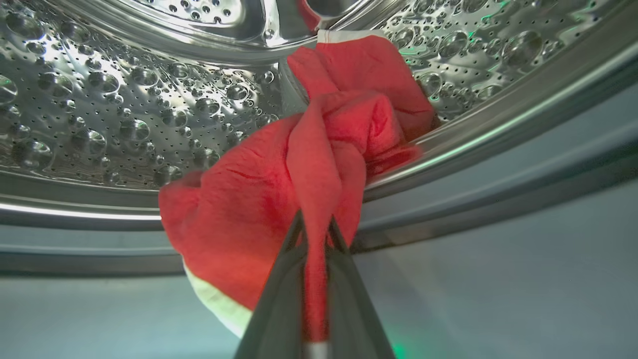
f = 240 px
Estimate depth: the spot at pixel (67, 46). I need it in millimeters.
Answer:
Roughly 227mm from the viewpoint.
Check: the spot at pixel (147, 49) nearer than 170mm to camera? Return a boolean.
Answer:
False
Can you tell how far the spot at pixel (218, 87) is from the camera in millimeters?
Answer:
The camera is 290mm from the spot at pixel (218, 87).
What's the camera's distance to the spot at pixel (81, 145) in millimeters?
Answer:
Estimated at 214mm.
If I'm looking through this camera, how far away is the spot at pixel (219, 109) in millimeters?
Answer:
Its depth is about 281mm.
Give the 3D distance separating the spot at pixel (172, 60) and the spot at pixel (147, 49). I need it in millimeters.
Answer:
28mm
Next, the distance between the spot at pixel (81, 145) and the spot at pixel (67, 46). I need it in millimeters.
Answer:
111mm
